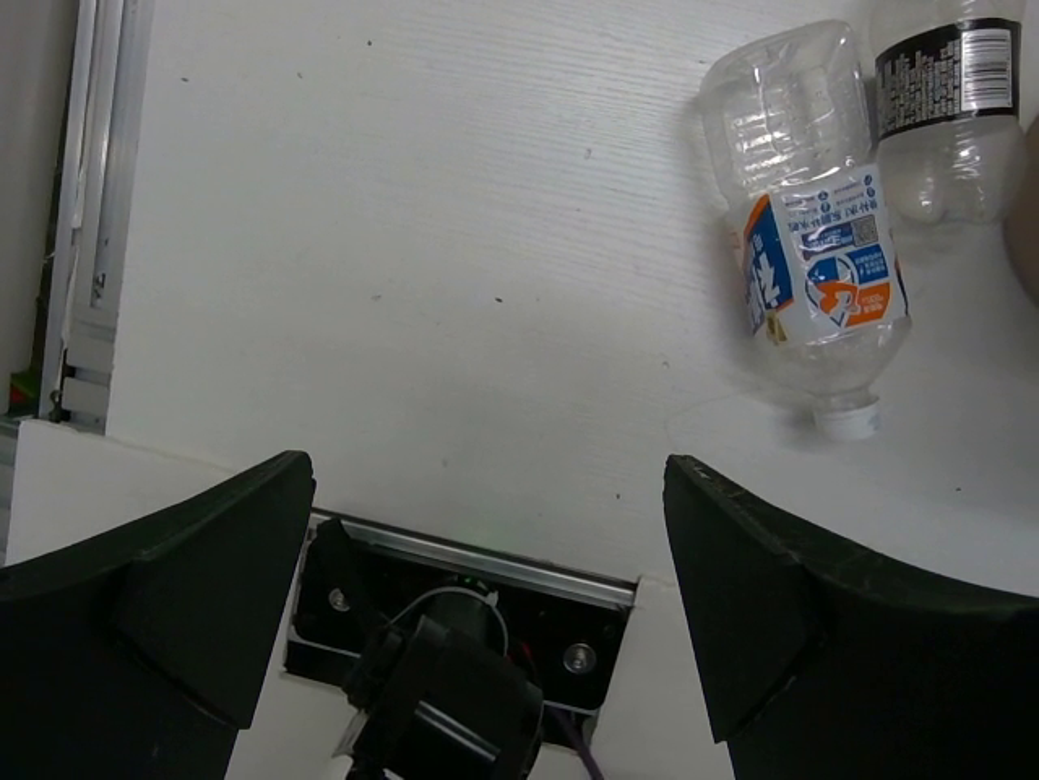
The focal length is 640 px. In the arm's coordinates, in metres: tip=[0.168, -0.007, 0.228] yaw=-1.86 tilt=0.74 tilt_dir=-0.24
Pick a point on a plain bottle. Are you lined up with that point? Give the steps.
Plain bottle: at (784, 112)
Spot straight below the gripper: (516, 370)
Offset right in the image ≈ 0.123 m
Offset up in the image ≈ 0.125 m
Image right, in the arm's axes = (cos(yaw), sin(yaw)) = (cos(-1.86), sin(-1.86)) = (-0.285, -0.958)
Image up, in the arm's axes = (-sin(yaw), cos(yaw)) = (0.958, -0.285)
Move = offset right × image right + offset up × image up = 0.123 × (-0.285, -0.958) + 0.125 × (0.958, -0.285) = (0.085, -0.153) m
Goal = tip + move = (0.168, -0.007) + (0.085, -0.153) = (0.253, -0.160) m
Length of the move = √(0.085² + (-0.153)²) = 0.175 m
Lined up (within 0.02 m)? 0.175 ≥ 0.02, so no
